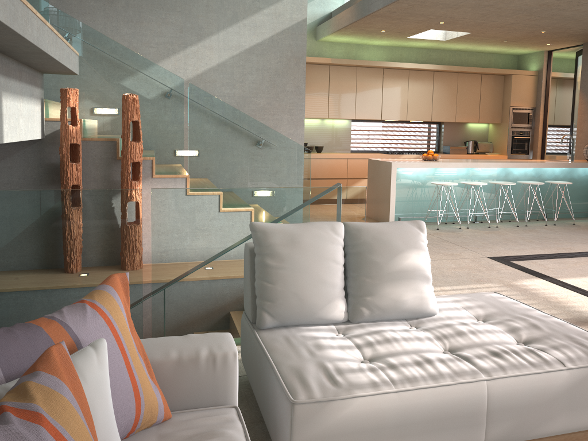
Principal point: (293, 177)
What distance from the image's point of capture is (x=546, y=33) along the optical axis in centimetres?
813

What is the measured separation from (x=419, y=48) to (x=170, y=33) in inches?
218

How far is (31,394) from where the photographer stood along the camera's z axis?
3.10 feet

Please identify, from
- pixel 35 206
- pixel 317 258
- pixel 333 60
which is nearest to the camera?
pixel 317 258

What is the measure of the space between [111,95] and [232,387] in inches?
145

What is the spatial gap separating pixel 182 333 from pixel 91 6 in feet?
14.4

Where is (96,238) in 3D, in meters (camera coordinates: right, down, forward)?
(-1.11, 0.34, 2.83)

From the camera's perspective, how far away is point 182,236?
9.72 ft

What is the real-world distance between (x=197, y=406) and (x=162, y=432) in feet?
0.59

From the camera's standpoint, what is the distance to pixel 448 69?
945 cm

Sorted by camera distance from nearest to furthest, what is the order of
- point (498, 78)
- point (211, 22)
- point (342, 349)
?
point (342, 349)
point (211, 22)
point (498, 78)

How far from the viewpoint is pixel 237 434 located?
1551 mm

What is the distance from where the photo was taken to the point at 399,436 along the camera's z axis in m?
1.86

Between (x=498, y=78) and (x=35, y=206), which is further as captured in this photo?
(x=498, y=78)

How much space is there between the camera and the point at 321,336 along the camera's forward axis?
7.62 ft

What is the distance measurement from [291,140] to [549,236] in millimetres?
3817

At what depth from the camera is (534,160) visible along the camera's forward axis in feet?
27.6

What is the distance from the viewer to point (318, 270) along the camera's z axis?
243cm

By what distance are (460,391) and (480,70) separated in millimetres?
8715

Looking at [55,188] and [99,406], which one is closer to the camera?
[99,406]

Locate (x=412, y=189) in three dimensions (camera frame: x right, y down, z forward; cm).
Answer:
(172, 17, 739)

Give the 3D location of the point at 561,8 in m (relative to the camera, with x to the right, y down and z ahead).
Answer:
(3.44, -2.18, 6.52)

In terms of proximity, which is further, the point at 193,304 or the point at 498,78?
the point at 498,78
